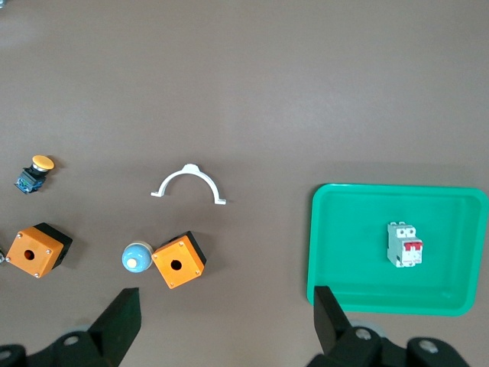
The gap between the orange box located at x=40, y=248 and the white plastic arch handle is 21.2 centimeters.
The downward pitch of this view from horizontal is 80 degrees.
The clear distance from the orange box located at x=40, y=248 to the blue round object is 12.2 centimeters.
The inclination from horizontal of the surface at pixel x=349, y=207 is 0 degrees.
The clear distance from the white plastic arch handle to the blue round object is 10.8 centimeters.
